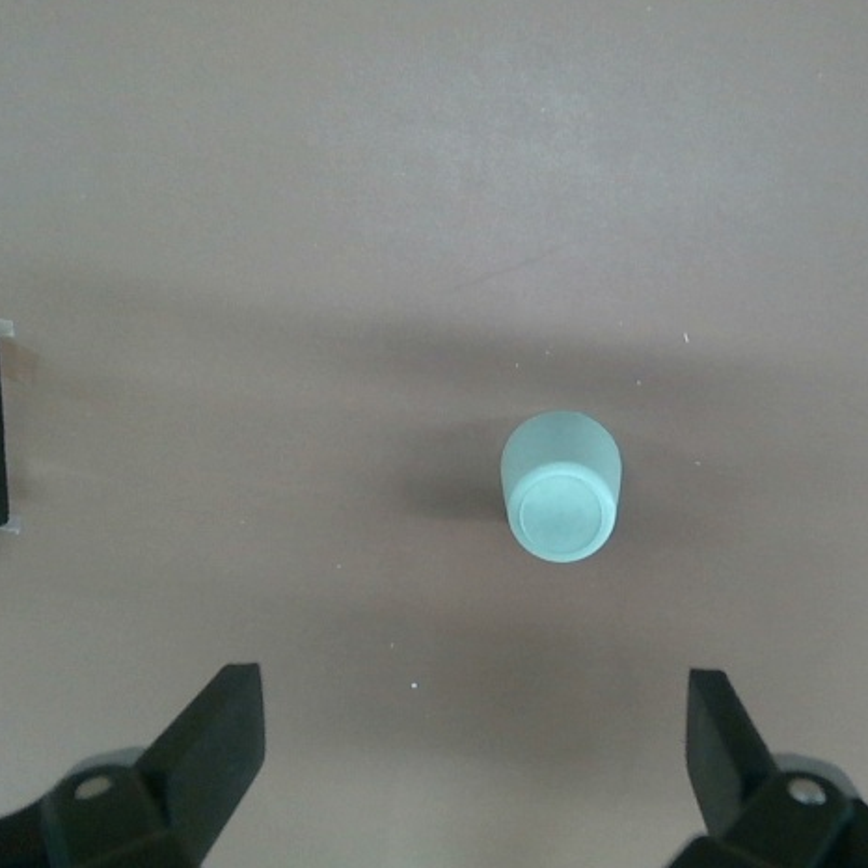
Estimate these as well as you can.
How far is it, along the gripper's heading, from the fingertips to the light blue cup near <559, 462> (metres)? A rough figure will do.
0.22

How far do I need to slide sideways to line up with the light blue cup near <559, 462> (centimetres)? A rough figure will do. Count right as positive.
3

